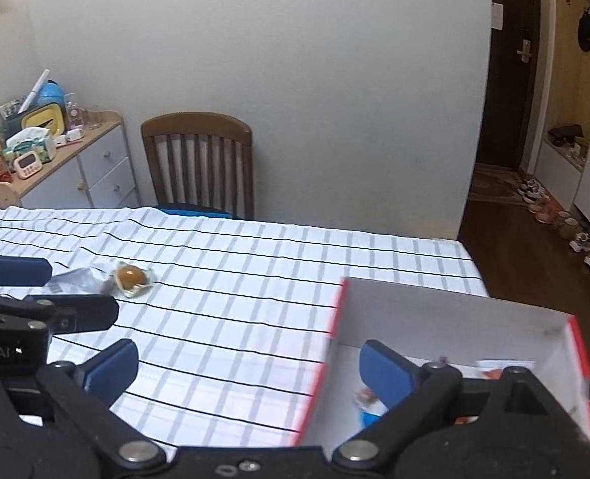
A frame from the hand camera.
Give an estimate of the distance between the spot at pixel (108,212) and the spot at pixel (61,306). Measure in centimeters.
Approx. 63.5 cm.
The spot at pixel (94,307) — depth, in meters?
Approx. 0.155 m.
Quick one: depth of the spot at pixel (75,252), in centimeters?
Approx. 57.4 cm.
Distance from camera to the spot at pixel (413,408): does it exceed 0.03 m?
Yes.
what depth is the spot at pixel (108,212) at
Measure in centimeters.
Approx. 69.9 cm.
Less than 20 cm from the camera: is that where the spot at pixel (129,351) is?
Yes.
